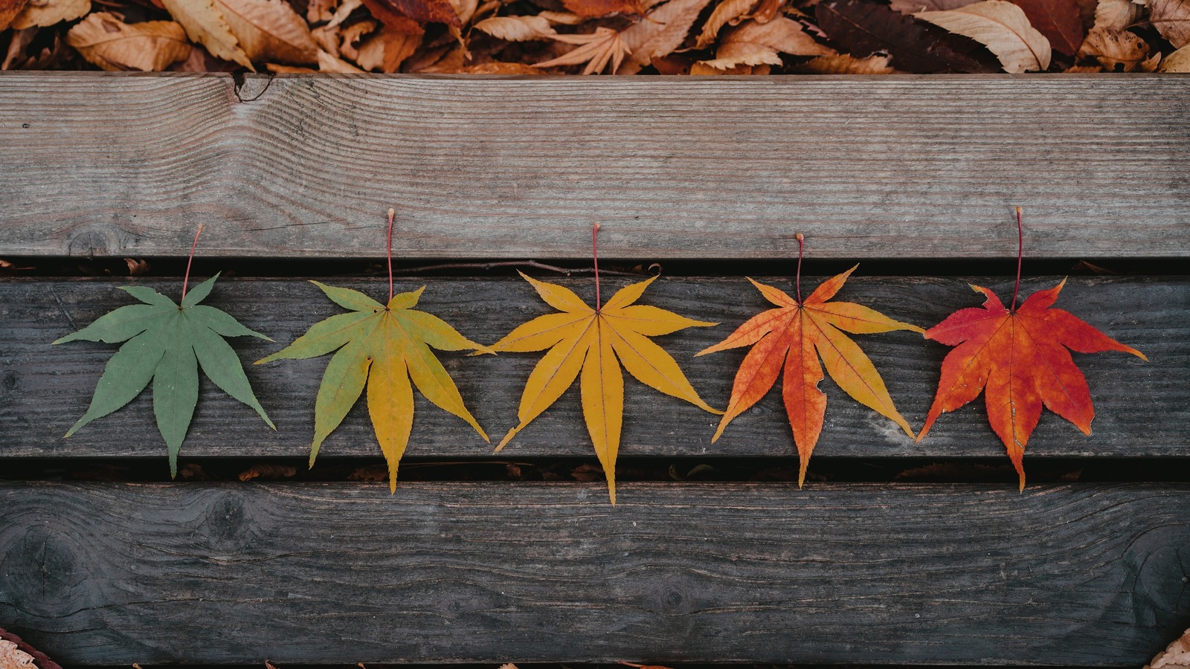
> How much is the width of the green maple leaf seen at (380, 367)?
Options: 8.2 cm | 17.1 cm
8.2 cm
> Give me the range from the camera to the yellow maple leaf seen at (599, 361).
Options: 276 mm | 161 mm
276 mm
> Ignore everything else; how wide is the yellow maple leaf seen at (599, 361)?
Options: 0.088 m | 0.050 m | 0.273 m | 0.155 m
0.088 m
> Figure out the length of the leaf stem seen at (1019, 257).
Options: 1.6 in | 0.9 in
1.6 in
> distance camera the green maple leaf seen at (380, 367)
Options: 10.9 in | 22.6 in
10.9 in
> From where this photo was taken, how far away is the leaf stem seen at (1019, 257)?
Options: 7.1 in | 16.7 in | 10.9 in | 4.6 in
10.9 in
